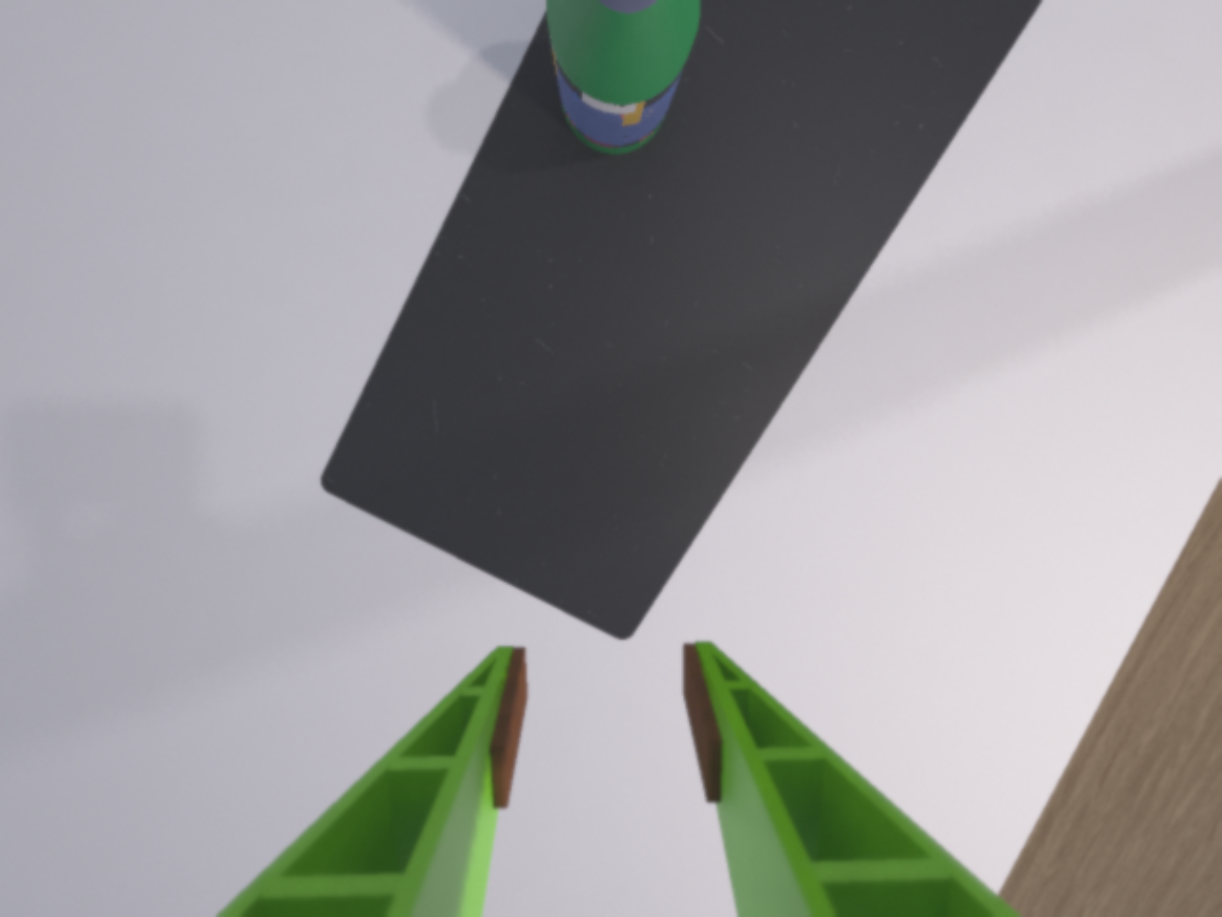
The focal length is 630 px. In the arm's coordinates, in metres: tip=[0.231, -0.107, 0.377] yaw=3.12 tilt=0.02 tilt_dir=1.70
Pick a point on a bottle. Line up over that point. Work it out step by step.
Bottle: pixel (619, 65)
Spot straight below the gripper: (598, 395)
Gap right in the picture ≈ 0.010 m
Gap up in the picture ≈ 0.142 m
Picture right, in the arm's axes = (cos(yaw), sin(yaw)) = (cos(3.12), sin(3.12)) = (-1.000, 0.022)
Picture up, in the arm's axes = (-sin(yaw), cos(yaw)) = (-0.022, -1.000)
Move = gap right * picture right + gap up * picture up = 0.010 * (-1.000, 0.022) + 0.142 * (-0.022, -1.000) = (-0.013, -0.142) m
New position = tip + move = (0.231, -0.107) + (-0.013, -0.142) = (0.218, -0.249) m
Length of the move = sqrt((-0.013)^2 + (-0.142)^2) = 0.143 m
Lined up before the move (within 0.02 m)? 0.143 >= 0.02, so no
